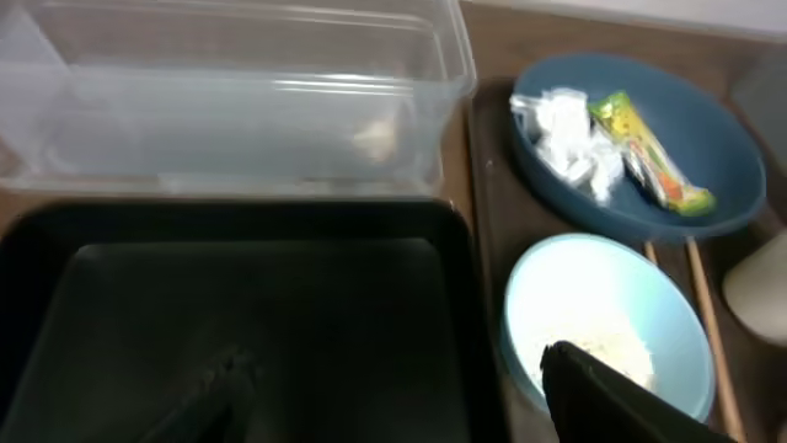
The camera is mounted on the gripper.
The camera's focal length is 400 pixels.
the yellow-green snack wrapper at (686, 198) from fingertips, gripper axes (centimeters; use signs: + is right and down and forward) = (24, 5, 23)
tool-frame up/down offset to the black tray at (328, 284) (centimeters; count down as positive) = 8
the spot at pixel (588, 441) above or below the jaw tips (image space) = below
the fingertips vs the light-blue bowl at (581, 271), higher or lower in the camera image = lower
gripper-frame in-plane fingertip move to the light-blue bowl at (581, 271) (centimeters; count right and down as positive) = (12, 8)
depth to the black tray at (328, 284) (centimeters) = 27
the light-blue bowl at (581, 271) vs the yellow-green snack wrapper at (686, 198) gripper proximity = light-blue bowl
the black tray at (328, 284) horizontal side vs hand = left
